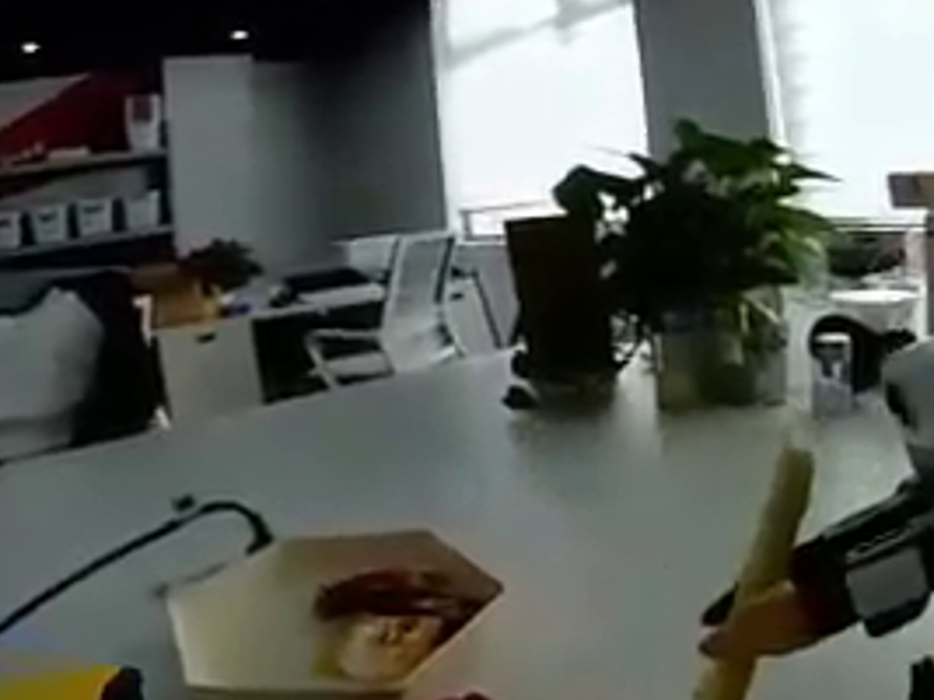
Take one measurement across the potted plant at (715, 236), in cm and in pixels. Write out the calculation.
Physical size ≈ 32.1 cm
Endpoints: (673, 154), (784, 369)
Size in pixels = √((784 − 673)² + (369 − 154)²) = 242 px
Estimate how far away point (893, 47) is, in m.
2.08
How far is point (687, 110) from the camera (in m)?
2.79
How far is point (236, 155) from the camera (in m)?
4.65
